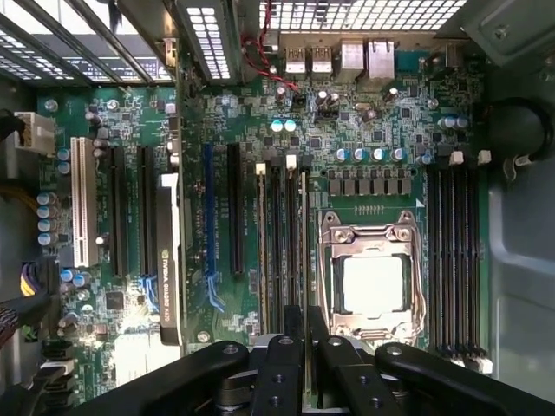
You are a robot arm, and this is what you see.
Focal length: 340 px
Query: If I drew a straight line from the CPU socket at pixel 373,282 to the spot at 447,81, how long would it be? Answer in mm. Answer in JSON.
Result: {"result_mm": 157}
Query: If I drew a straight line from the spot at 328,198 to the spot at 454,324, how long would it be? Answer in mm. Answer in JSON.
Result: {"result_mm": 134}
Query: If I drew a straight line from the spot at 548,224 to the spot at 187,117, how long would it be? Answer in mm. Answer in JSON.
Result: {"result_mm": 221}
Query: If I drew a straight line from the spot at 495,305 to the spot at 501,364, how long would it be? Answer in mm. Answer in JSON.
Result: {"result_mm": 42}
